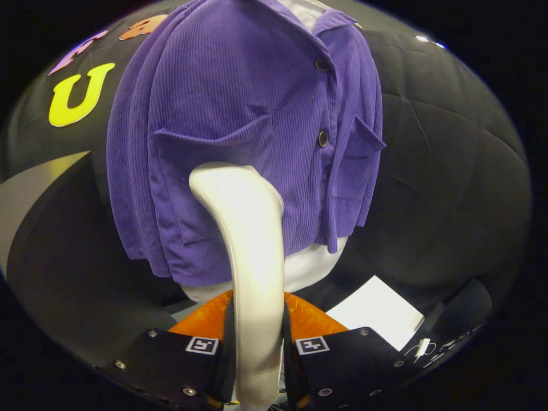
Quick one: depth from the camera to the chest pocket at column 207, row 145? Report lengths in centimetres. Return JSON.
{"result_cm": 15.4}
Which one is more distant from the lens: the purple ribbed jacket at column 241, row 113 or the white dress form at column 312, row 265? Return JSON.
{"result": "white dress form"}
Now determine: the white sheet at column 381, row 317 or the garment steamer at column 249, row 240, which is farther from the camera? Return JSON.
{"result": "white sheet"}
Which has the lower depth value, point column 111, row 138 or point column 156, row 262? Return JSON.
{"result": "point column 111, row 138"}
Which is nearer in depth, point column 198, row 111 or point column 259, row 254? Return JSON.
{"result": "point column 259, row 254"}
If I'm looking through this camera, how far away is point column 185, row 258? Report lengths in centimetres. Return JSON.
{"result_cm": 20.0}
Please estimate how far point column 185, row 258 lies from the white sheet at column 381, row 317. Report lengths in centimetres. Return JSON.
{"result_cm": 65.5}
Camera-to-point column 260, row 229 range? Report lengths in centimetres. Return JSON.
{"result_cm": 12.5}
